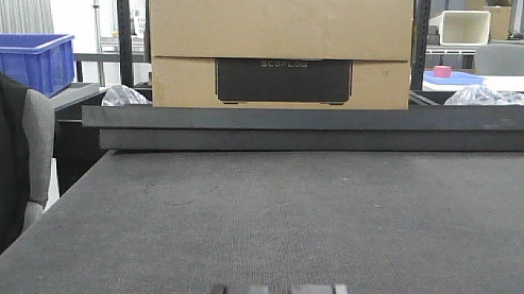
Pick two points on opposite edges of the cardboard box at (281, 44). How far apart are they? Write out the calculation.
Actual size ≈ 44.8 cm
Edge pixels: (151, 43), (411, 46)
Size in pixels = √((411 − 151)² + (46 − 43)²) = 260 px
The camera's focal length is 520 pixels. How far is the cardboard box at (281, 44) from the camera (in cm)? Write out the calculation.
Distance = focal length × actual size / size in pixels = 520 × 44.8 / 260 = 89.6 cm
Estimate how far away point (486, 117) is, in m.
0.934
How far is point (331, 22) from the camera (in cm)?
90.0
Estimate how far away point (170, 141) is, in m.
0.915
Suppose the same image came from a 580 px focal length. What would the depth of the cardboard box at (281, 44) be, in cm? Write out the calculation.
Distance = focal length × actual size / size in pixels = 580 × 44.8 / 260 = 99.9 cm
